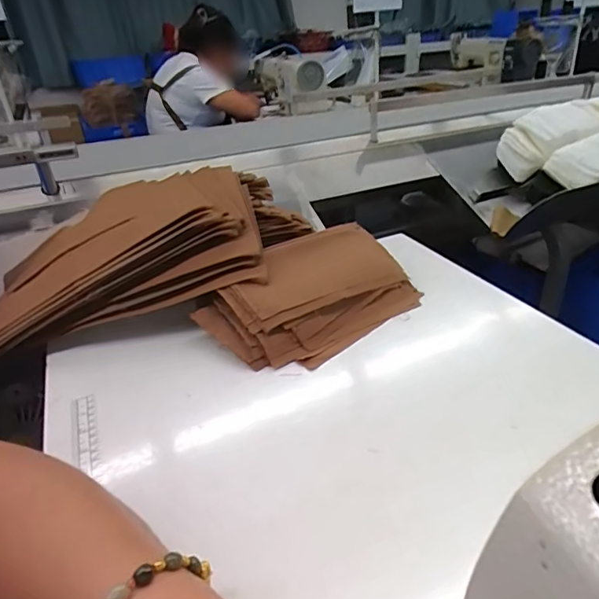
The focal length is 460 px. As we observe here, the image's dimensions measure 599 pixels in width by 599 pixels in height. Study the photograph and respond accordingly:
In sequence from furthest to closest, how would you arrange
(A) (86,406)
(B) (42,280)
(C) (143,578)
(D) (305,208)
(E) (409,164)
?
(E) (409,164) → (D) (305,208) → (B) (42,280) → (A) (86,406) → (C) (143,578)

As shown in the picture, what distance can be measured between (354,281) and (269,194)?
205 mm

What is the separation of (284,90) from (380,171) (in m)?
1.07

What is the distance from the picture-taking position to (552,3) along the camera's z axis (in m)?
2.18

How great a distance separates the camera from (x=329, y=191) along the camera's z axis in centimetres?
97.3

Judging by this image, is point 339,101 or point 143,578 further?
point 339,101

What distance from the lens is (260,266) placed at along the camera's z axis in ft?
1.77

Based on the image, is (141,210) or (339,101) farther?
(339,101)

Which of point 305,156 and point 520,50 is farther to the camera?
point 520,50

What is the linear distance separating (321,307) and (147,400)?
206 millimetres

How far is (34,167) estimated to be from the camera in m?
0.83

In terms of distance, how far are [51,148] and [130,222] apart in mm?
381

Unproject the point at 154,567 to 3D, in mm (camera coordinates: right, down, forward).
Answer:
(-79, 146, 251)

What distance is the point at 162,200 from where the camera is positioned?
1.963 feet

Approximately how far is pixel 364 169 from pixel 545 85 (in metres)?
0.66

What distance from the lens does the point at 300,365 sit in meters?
0.48

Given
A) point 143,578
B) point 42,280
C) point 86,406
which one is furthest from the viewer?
point 42,280

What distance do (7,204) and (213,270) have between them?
544 mm

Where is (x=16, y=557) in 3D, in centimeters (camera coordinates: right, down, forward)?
(-15.5, 14.2, 25.6)

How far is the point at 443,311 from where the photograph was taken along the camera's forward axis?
55.9cm

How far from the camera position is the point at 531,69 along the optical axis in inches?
88.51

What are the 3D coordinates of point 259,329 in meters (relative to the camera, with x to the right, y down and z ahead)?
(-0.043, 0.032, 0.493)

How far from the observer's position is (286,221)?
64.5cm
